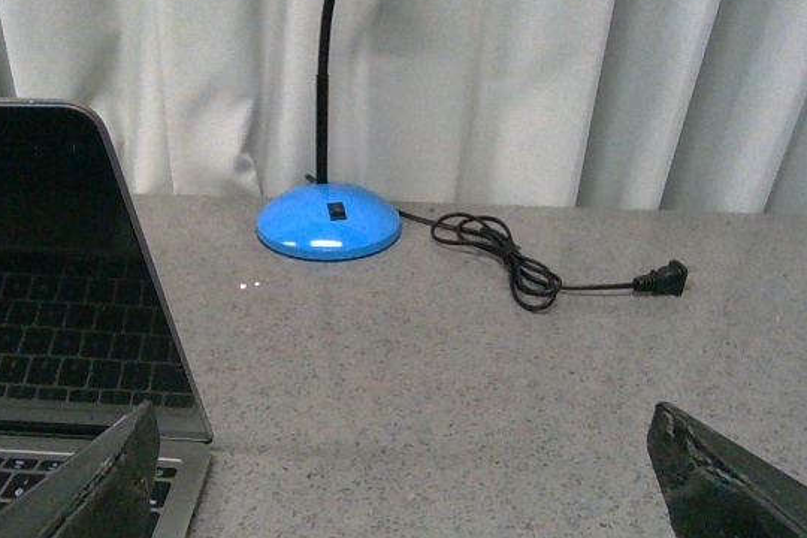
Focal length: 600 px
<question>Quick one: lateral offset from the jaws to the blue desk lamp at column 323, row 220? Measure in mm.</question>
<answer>27 mm left.</answer>
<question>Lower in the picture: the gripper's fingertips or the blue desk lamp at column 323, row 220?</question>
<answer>The gripper's fingertips.</answer>
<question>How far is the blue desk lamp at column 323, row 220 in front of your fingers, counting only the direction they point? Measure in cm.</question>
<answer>Approximately 42.2 cm.</answer>
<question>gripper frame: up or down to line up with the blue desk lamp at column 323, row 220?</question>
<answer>Down.</answer>
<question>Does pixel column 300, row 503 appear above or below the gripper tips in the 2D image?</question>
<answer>Below.</answer>
